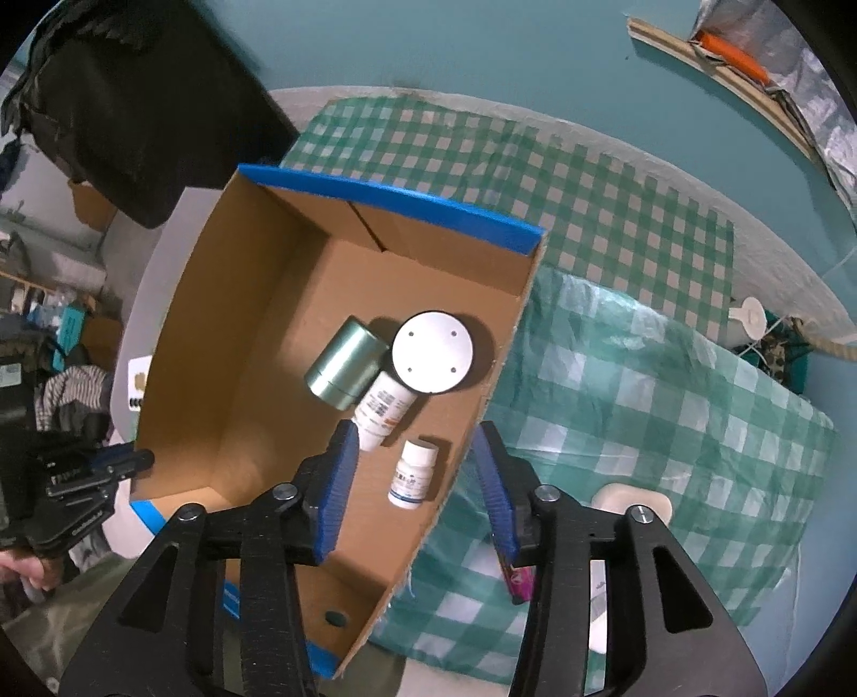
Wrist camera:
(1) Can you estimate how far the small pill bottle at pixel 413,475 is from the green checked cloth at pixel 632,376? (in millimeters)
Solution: Just about 190 millimeters.
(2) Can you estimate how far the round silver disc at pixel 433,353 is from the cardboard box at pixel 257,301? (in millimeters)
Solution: Just about 175 millimeters.
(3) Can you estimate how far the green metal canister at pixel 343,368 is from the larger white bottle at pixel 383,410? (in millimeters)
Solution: Just about 42 millimeters.
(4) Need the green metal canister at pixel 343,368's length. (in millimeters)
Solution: Somewhere around 62 millimeters.
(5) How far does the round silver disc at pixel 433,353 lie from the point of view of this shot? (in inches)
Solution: About 9.1 inches from the camera.
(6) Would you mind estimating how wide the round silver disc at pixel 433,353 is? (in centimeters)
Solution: Probably around 5.9 centimeters.
